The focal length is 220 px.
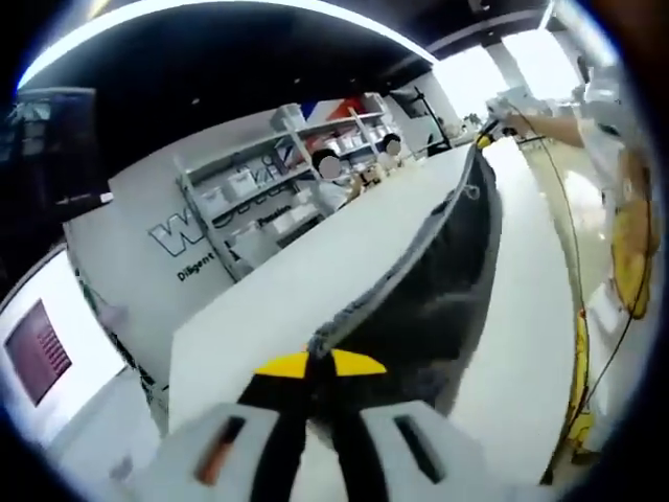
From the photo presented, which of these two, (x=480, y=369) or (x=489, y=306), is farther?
(x=489, y=306)

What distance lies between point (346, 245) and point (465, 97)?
566.0 centimetres

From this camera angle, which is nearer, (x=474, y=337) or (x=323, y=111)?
(x=474, y=337)

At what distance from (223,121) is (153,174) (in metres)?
1.33

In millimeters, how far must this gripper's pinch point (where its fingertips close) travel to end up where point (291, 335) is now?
306

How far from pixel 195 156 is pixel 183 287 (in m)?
1.79

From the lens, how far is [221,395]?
30.1 centimetres

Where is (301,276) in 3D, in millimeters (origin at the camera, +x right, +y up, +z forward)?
(-86, -80, 675)

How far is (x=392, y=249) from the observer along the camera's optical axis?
51.6 centimetres

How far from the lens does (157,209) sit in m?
2.06

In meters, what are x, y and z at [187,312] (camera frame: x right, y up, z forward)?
(-1.704, -0.737, 2.176)

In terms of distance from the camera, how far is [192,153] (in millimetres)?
2448

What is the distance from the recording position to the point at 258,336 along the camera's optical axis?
1.493 ft

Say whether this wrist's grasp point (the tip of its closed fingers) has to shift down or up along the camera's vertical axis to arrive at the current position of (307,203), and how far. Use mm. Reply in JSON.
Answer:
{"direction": "up", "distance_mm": 487}

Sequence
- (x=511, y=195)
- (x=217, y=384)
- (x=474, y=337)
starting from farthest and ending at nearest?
(x=511, y=195) > (x=217, y=384) > (x=474, y=337)

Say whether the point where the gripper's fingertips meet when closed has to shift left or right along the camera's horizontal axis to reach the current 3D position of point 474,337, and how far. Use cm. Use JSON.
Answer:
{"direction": "right", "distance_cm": 15.2}

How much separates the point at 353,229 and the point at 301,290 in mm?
376

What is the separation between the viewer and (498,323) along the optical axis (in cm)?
18.6

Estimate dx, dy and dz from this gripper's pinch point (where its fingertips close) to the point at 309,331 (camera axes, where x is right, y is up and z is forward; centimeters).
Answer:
(-3.3, -9.5, 25.7)

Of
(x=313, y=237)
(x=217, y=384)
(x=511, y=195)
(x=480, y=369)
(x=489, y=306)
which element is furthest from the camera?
(x=313, y=237)

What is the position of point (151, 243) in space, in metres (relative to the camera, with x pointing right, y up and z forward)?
(-2.105, 0.091, 1.967)

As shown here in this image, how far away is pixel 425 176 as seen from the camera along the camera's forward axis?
1.13m

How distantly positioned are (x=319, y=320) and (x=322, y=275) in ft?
0.68

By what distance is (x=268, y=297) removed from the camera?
660 millimetres

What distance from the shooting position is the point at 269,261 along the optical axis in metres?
1.14

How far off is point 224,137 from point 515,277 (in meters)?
3.66

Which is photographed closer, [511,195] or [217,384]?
[217,384]
